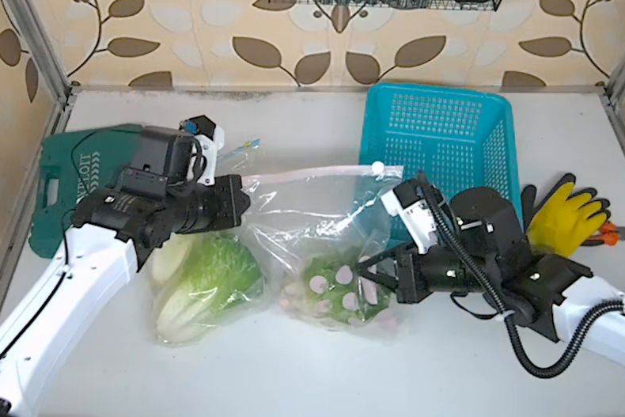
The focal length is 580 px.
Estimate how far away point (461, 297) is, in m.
0.712
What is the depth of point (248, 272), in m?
0.865
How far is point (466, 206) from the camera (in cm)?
65.1
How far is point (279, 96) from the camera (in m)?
1.225
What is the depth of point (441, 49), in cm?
119.3
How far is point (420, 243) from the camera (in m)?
0.717
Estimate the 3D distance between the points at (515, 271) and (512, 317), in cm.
6.1
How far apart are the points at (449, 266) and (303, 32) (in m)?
0.616
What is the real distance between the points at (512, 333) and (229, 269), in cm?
41.5
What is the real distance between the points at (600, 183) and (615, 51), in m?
0.295
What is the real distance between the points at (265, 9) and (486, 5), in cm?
41.3
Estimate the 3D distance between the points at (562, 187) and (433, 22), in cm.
39.2
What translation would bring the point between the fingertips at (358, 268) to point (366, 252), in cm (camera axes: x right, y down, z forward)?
1.0, -2.3, -1.0
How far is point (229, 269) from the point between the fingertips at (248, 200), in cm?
11.6
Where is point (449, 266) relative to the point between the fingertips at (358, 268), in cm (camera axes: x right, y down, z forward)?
10.0, -2.2, -9.4
